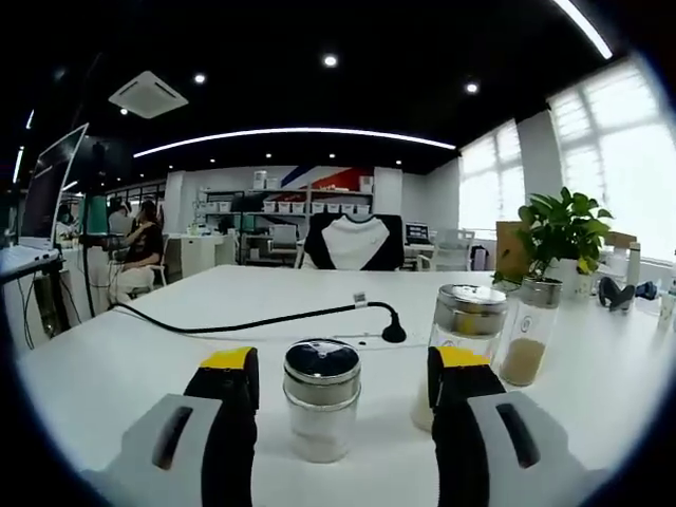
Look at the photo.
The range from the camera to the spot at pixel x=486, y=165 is 286.7 cm.
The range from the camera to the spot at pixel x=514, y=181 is 224.3 cm.
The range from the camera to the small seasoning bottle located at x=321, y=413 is 9.9 cm.
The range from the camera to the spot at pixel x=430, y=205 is 510.4 cm.
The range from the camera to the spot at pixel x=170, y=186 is 417.7 cm.
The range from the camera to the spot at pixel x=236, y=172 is 479.7 cm.
